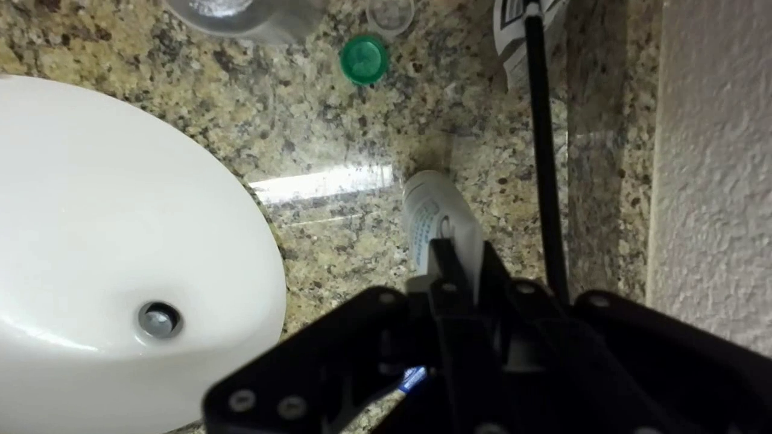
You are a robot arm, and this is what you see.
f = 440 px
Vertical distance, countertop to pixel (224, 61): 0.0 cm.
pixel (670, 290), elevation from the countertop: 9.4 cm.
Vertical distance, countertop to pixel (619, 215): 7.4 cm.
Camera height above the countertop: 32.0 cm.
